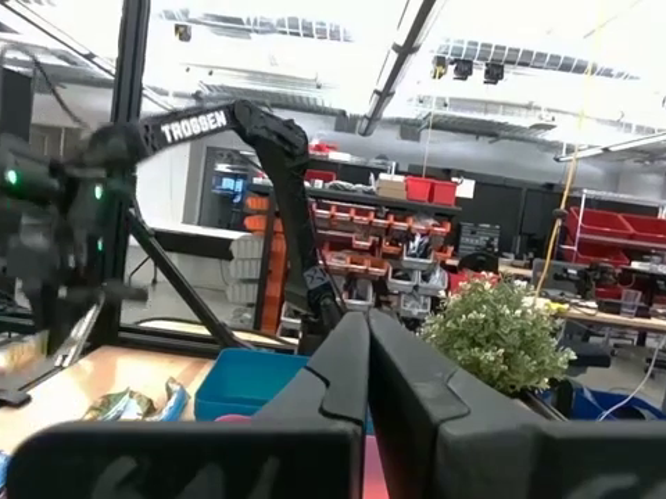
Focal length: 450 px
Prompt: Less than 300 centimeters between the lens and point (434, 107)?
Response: No

